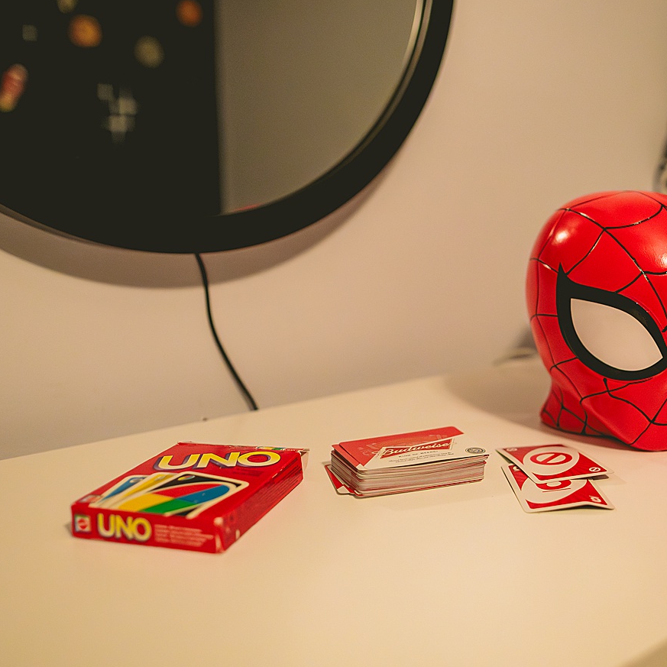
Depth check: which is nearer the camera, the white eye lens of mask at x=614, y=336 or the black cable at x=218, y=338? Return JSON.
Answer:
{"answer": "white eye lens of mask"}
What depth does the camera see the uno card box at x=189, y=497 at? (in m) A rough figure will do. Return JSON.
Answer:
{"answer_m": 0.41}
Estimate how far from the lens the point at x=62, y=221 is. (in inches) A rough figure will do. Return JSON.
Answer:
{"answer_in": 21}
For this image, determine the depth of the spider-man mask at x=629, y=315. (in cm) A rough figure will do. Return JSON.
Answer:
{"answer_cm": 49}
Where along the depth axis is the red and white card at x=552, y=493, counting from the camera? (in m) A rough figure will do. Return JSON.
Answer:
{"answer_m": 0.44}
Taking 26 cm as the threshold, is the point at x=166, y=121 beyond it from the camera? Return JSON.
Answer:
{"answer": true}
